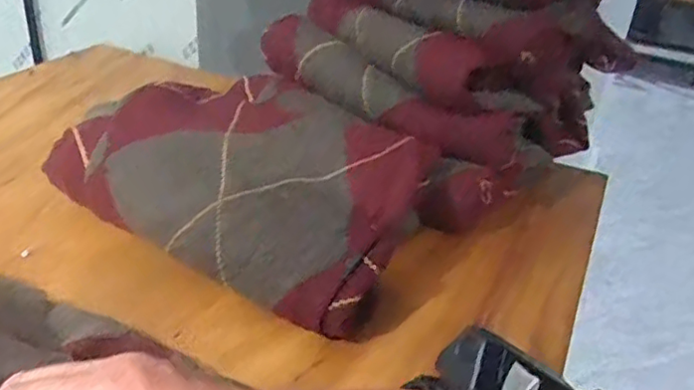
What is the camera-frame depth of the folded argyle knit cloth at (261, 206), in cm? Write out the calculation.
Opposite edges: (62, 133), (373, 288)
True size across the line of sight ≈ 33.7 cm
Apparent size = √((373 - 62)² + (288 - 133)²) = 347 px
Focal length ≈ 630 px
Depth = focal length · true size / apparent size = 630 · 33.7 / 347 = 61.2 cm
